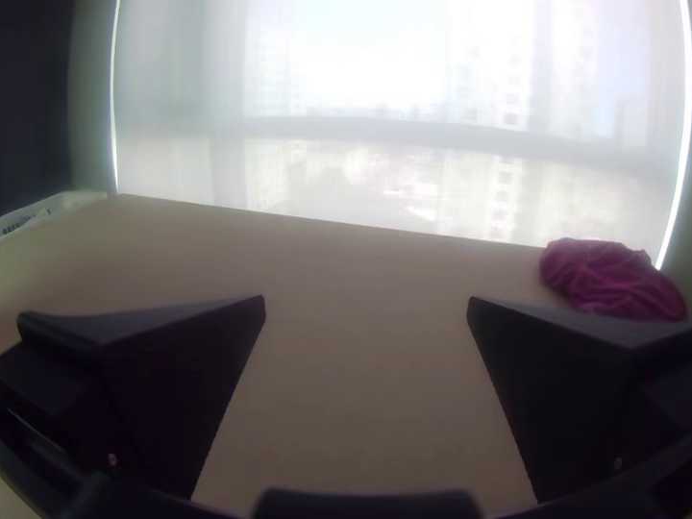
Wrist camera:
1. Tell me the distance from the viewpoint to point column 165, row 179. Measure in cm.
103.8
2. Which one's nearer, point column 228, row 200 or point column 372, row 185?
point column 372, row 185
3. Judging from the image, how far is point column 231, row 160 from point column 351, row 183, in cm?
38.8
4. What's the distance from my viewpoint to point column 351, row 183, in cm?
82.4
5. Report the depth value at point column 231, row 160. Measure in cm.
92.2
